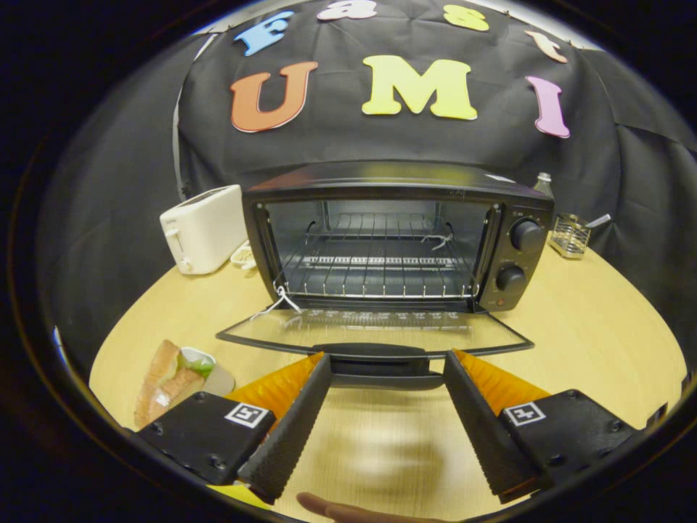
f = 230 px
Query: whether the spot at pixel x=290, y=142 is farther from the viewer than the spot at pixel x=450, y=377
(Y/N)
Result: Y
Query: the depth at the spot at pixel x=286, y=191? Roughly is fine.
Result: Looks like 0.21 meters.
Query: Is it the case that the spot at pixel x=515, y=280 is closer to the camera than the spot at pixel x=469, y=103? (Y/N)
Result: Y
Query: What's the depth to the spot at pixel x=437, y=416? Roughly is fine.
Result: Estimated at 0.15 meters.
